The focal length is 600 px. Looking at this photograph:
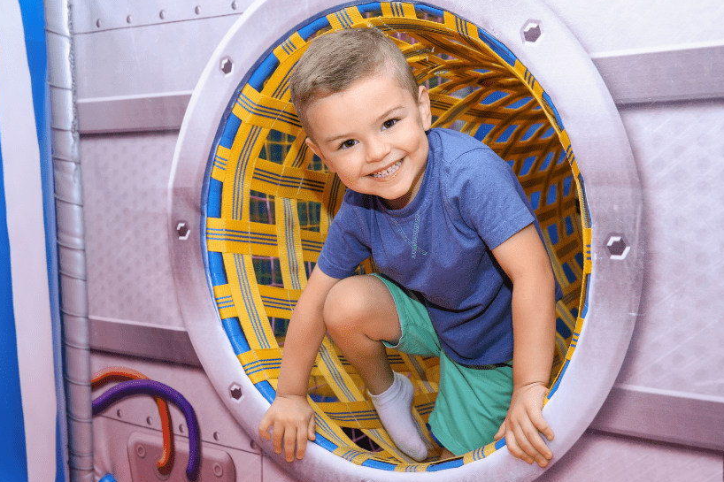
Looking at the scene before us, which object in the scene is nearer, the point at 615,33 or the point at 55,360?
the point at 615,33

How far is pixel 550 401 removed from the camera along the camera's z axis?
73 cm

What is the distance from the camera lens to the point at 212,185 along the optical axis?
3.15 feet

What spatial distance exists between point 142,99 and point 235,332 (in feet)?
1.37

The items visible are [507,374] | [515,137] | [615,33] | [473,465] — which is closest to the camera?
[615,33]

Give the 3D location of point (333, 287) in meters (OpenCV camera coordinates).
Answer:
(-0.05, 0.08, 0.97)

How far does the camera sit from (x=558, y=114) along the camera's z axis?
70 cm

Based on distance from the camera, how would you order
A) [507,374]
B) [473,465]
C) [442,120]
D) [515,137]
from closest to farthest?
[473,465] → [507,374] → [442,120] → [515,137]

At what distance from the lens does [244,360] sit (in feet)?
3.12

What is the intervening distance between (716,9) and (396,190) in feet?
1.35

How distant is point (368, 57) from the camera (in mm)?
780

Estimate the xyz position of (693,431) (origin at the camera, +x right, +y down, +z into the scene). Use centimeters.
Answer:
(37, 21, 66)

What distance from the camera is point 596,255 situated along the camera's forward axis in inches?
27.0

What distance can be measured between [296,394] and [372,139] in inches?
16.5

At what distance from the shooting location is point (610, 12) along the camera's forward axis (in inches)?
26.2

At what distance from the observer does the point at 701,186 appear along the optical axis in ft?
2.11

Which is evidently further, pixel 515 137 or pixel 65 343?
pixel 515 137

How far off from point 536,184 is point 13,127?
129 centimetres

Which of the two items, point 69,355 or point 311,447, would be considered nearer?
point 311,447

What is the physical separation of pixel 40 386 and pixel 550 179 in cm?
138

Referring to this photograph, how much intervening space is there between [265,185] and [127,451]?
554mm

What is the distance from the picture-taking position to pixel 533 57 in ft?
2.32

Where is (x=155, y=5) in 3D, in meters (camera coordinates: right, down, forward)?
(-0.33, -0.38, 0.97)
